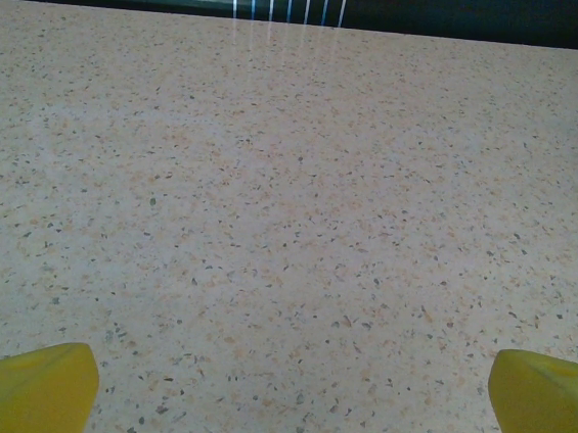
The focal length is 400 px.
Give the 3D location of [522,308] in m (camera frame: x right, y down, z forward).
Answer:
(0.119, 0.047, 0.201)

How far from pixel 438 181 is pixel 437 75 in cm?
14.9

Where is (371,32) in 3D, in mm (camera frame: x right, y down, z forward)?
(84, -187, 405)

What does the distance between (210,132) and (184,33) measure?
0.477 ft

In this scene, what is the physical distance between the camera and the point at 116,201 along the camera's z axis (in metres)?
0.216

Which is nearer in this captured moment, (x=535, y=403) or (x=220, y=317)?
(x=535, y=403)

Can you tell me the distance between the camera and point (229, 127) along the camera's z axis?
0.272m

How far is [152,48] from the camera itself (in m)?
0.330

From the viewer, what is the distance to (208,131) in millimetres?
266

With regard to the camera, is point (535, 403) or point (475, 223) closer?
point (535, 403)

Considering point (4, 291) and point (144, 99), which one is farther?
point (144, 99)

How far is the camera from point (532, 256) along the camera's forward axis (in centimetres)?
22.6

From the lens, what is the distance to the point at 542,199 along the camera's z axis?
26.1 cm

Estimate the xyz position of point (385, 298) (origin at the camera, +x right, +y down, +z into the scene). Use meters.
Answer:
(0.047, 0.040, 0.195)

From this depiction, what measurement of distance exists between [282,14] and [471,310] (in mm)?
350

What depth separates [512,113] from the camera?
0.331 meters

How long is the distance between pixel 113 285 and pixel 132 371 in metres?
0.043

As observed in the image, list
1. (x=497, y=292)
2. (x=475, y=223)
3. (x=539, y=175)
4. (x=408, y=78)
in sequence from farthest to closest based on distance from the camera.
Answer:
1. (x=408, y=78)
2. (x=539, y=175)
3. (x=475, y=223)
4. (x=497, y=292)

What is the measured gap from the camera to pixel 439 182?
0.259 metres

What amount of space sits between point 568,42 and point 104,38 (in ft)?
1.646

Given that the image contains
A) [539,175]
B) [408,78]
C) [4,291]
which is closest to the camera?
[4,291]

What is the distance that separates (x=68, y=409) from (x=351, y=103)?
0.278 metres

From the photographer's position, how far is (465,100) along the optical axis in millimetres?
336
